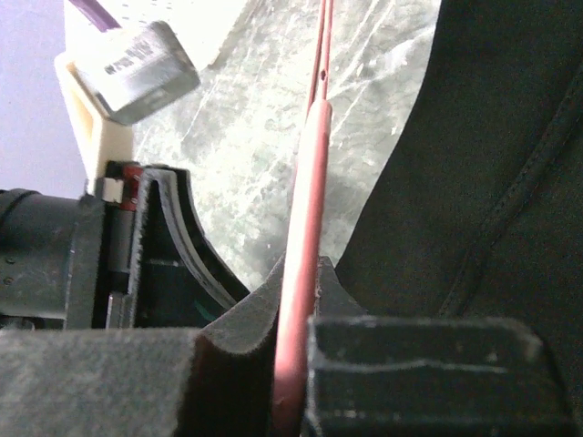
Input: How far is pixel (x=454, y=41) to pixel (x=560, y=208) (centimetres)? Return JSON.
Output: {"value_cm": 8.7}
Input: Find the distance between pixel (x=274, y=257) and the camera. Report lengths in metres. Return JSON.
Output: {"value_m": 0.273}
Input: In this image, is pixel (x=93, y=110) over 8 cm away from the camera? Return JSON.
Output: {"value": true}
